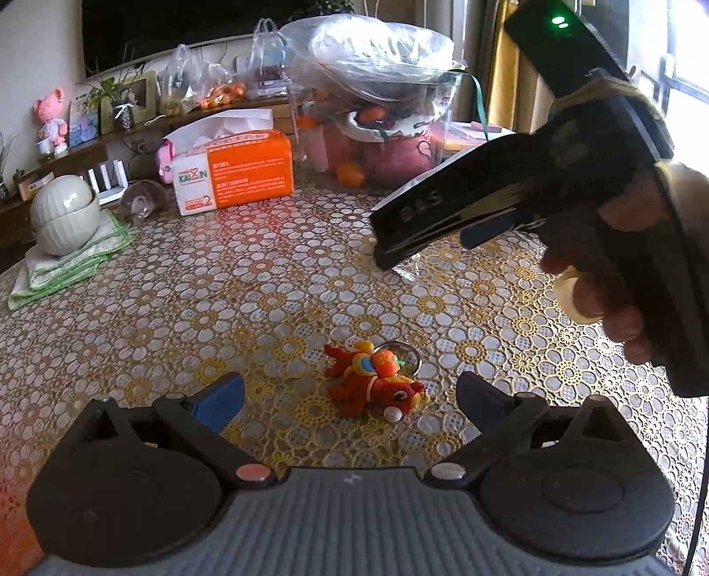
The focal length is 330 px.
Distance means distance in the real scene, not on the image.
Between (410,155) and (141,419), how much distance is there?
0.356m

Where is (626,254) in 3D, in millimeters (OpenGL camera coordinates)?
(107, 16, -96)

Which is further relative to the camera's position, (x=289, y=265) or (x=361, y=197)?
(x=361, y=197)

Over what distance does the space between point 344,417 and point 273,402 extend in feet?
0.124

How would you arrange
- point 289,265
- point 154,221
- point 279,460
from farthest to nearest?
point 154,221, point 289,265, point 279,460

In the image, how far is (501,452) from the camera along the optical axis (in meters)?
0.062

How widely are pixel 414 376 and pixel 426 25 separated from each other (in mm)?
1659

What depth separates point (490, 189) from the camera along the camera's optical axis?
117mm

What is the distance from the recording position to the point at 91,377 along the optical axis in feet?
0.543

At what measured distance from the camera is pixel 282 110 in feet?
4.091

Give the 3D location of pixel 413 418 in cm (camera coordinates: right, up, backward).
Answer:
(3.1, -6.1, -15.6)

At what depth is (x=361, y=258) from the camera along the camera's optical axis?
0.266m

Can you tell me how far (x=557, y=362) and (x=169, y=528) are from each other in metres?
0.213

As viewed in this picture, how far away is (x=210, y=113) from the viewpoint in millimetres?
1171

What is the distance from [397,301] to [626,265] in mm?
150

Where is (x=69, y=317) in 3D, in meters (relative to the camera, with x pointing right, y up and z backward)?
(-0.242, -0.019, -0.208)

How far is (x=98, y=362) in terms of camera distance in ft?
0.576

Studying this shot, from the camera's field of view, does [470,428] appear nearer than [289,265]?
Yes

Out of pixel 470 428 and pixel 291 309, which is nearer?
pixel 470 428

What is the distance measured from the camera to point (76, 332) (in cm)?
19.5

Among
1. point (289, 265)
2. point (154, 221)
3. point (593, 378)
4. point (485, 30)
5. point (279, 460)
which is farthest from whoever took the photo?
point (485, 30)

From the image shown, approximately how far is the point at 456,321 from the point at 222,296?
6.45 inches

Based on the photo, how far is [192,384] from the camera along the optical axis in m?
0.169
